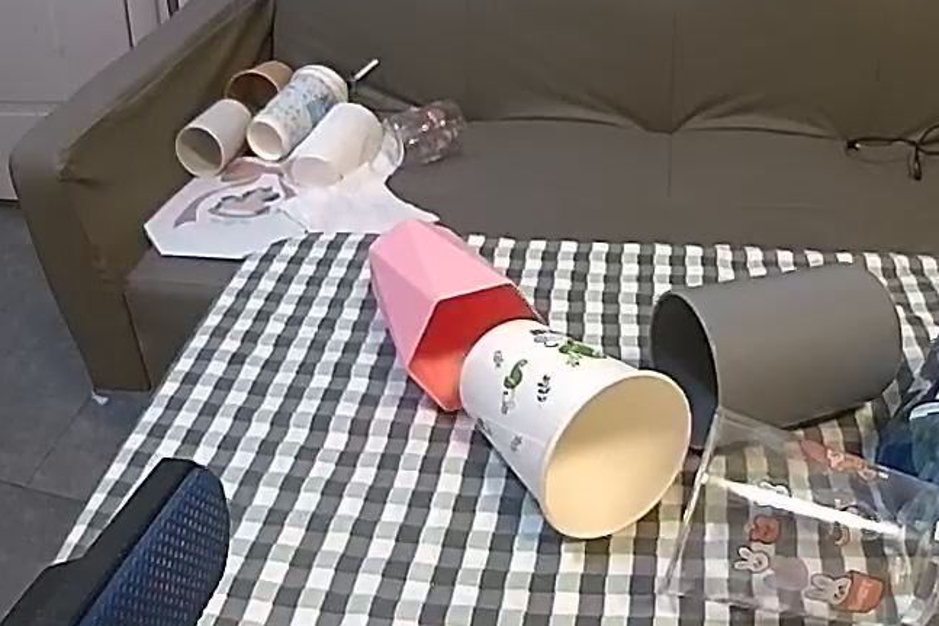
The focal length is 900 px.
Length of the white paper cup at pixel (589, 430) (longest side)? About 9.4 centimetres, I think.
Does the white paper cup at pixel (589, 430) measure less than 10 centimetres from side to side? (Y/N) Y
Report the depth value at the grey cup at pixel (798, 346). It's 36.4 centimetres away.
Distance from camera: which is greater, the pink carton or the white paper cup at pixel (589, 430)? The pink carton is further away.
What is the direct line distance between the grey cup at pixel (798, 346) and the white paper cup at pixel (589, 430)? I'd say 10.2 centimetres.
